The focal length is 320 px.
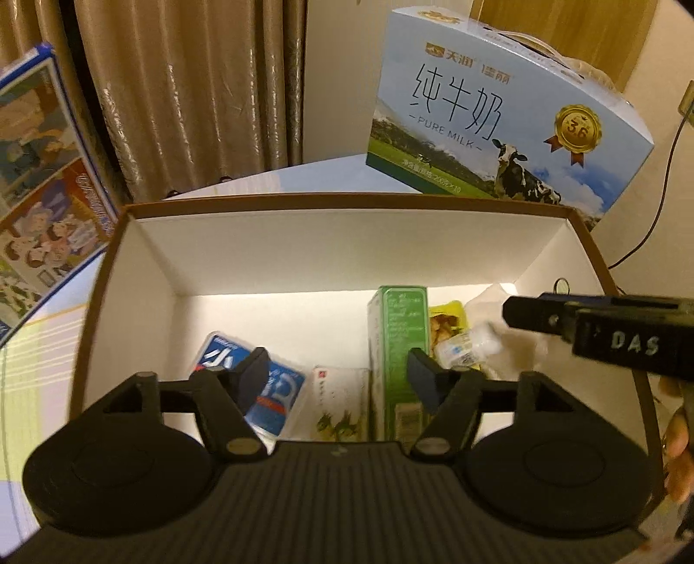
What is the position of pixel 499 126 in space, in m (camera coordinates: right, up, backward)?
(0.151, 0.140, -0.253)

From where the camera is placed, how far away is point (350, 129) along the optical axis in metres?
0.824

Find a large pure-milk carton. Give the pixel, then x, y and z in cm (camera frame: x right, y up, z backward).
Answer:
(499, 113), at (14.8, 14.9, -24.5)

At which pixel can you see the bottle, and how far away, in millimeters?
(469,347), 212 millimeters

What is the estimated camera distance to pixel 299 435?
0.637 feet

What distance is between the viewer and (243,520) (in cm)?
4.0

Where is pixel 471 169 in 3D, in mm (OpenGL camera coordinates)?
(138, 111, -306)

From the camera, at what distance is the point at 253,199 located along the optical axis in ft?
0.617

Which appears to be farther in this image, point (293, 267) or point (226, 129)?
point (226, 129)

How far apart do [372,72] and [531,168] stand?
1.565ft

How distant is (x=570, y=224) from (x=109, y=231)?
0.438m

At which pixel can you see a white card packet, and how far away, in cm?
(343, 404), 20.9 cm

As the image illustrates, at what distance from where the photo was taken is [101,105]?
2.615 ft

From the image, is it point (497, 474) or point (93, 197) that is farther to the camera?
point (93, 197)

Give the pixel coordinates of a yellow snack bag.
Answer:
(447,315)

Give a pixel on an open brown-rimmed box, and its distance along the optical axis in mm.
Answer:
(347,200), 195 mm

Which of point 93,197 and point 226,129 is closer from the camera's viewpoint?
point 93,197

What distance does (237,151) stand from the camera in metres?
1.237

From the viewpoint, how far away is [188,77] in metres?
0.904

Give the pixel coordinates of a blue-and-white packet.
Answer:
(260, 391)

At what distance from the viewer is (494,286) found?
11.15 inches

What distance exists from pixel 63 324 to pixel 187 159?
1.101m

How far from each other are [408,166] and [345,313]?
0.631ft
